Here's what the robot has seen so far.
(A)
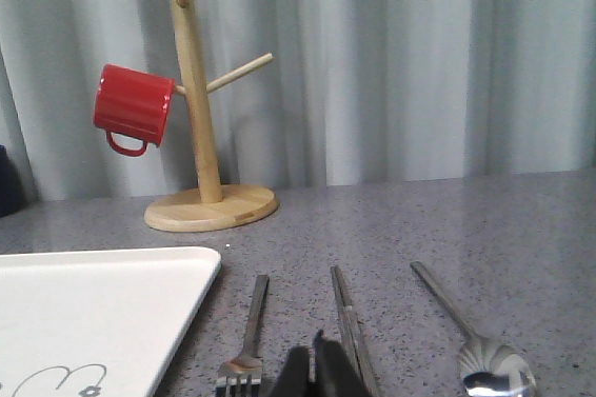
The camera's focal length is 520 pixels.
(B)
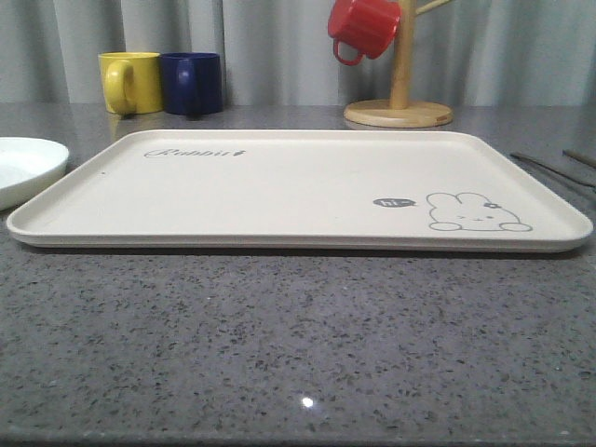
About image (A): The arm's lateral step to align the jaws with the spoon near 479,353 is 9 centimeters to the right.
